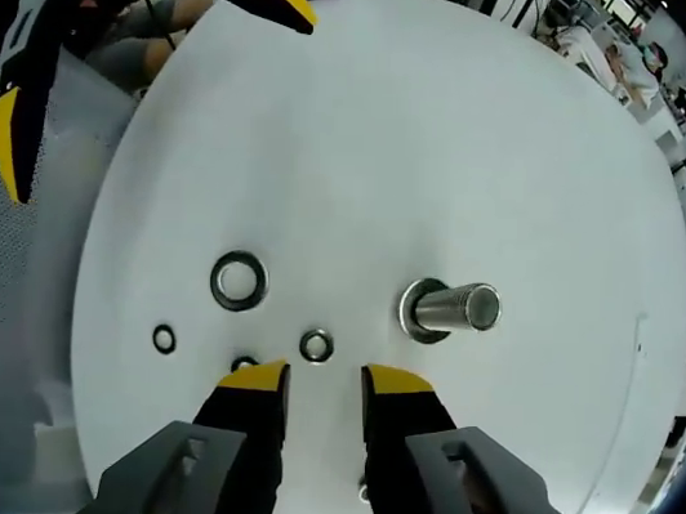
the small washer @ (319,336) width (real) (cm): 2
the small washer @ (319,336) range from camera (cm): 14
